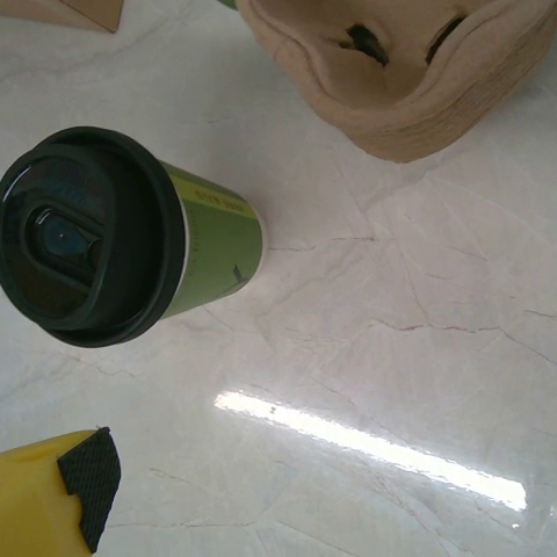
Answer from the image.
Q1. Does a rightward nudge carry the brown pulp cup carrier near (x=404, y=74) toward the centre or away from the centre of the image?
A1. Away from the centre

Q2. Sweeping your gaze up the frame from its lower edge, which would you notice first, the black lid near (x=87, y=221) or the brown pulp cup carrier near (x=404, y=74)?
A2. The black lid

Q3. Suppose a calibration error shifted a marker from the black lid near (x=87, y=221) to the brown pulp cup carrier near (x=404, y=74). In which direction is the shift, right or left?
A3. Right

